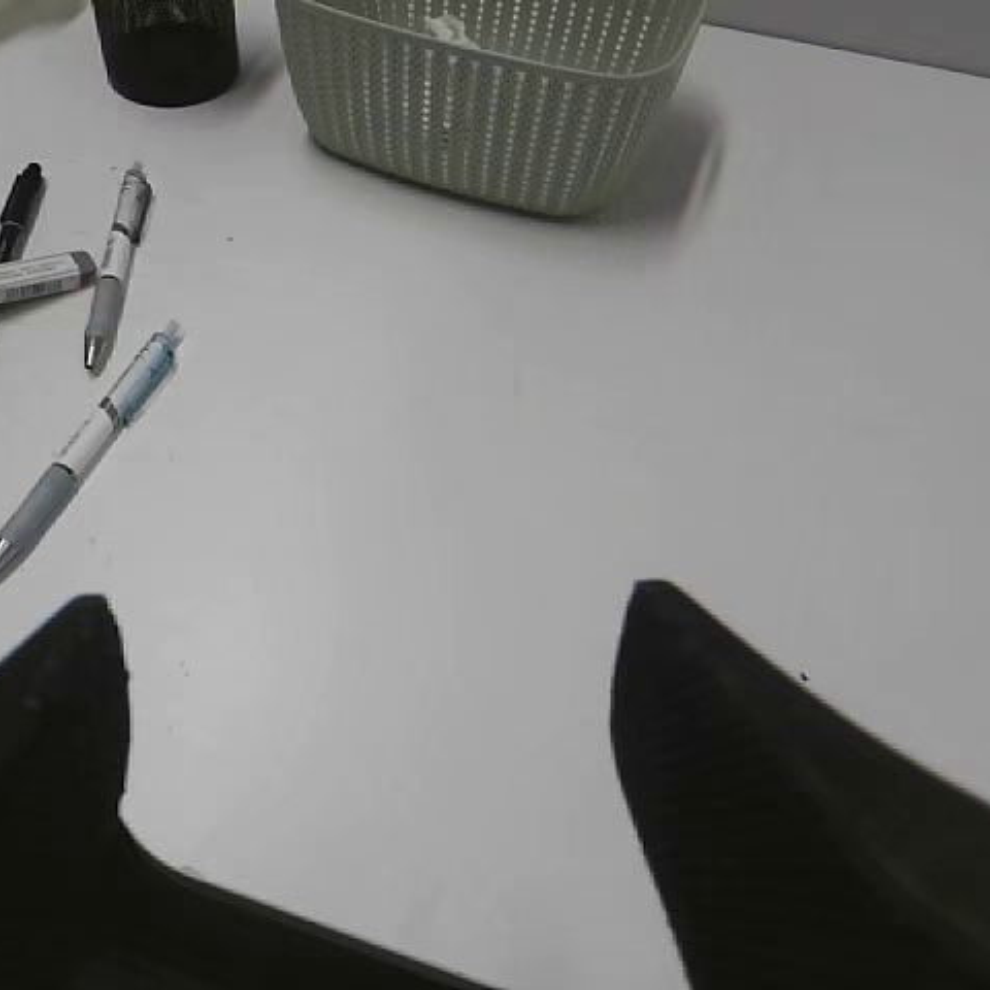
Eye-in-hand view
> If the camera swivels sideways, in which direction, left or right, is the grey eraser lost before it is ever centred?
right
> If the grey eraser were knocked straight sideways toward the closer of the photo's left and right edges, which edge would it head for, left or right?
left
